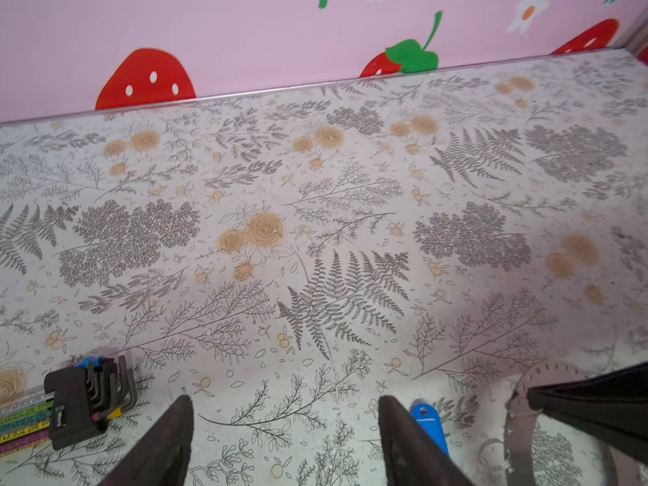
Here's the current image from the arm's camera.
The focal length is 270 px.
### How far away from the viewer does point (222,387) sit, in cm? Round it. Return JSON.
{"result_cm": 23}

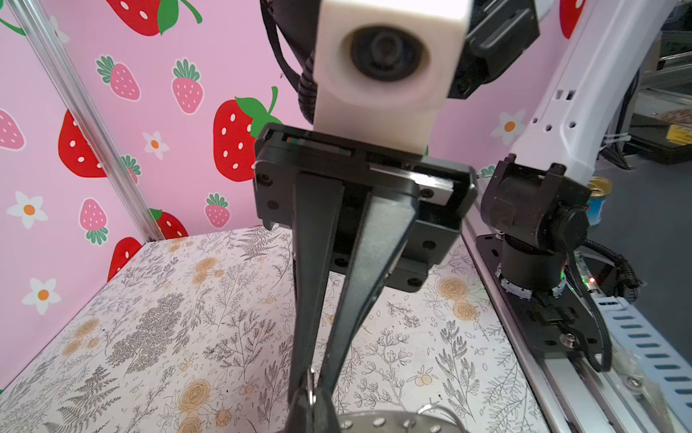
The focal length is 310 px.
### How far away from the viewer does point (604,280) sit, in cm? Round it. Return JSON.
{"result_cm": 41}

